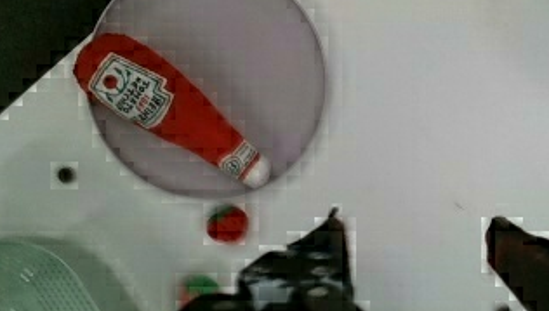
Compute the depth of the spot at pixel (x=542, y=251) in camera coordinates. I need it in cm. 13.7
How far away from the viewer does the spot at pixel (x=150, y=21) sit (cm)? 52.6
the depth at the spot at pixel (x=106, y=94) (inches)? 19.5
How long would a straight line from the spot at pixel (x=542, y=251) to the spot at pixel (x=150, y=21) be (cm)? 46.0
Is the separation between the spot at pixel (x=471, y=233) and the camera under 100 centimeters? yes
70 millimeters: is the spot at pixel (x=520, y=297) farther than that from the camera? yes
